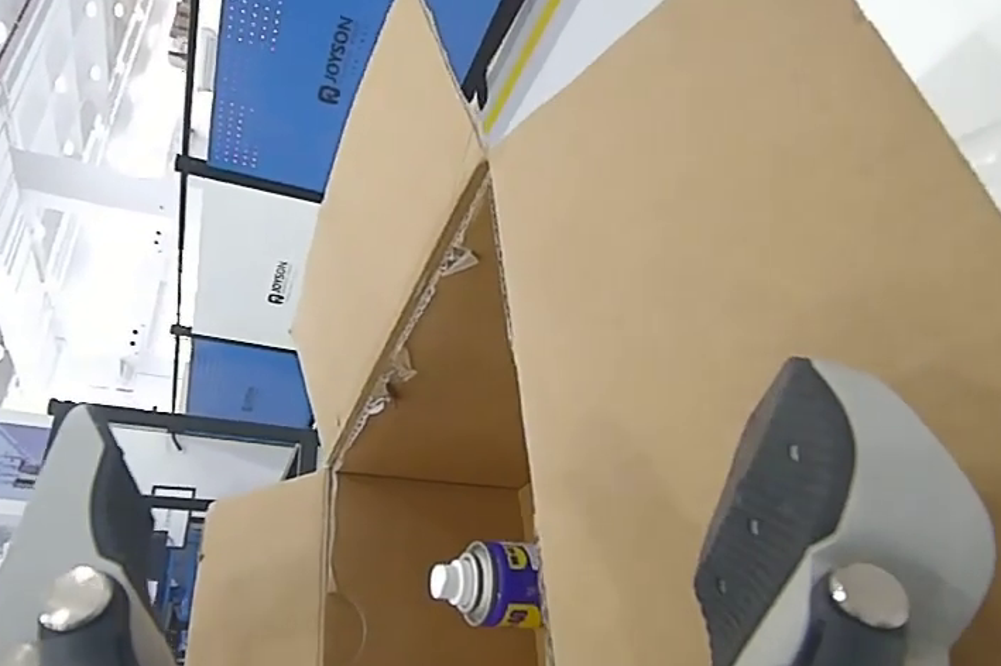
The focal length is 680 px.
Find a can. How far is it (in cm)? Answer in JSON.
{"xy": [486, 579], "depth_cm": 34.4}
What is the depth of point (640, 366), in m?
0.171
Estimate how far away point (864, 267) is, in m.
0.128
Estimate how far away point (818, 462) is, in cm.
8.6
